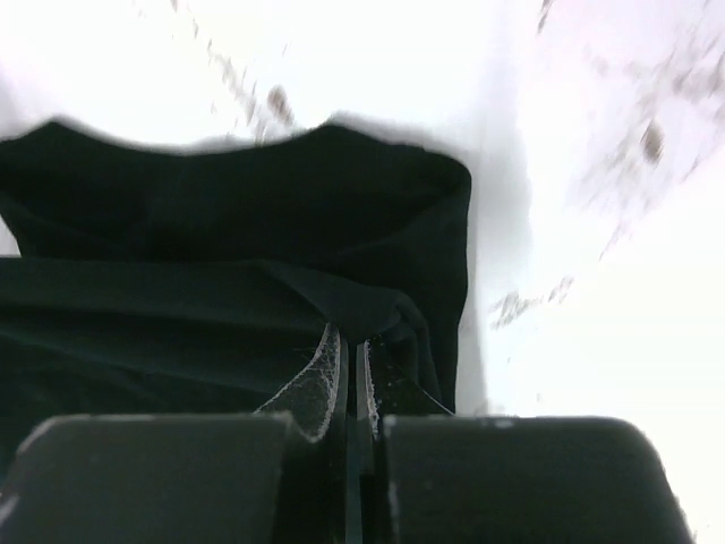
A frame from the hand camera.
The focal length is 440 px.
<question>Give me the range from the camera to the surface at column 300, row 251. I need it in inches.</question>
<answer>Roughly 7.2 inches</answer>
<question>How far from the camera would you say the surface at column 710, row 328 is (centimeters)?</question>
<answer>Roughly 17.0 centimeters</answer>
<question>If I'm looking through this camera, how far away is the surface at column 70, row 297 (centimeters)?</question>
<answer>Roughly 18.9 centimeters</answer>
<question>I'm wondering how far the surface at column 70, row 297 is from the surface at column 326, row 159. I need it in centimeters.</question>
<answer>Roughly 12.6 centimeters</answer>
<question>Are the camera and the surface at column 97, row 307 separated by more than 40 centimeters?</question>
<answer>No</answer>
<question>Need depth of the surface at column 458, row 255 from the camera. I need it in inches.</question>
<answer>Roughly 6.8 inches</answer>
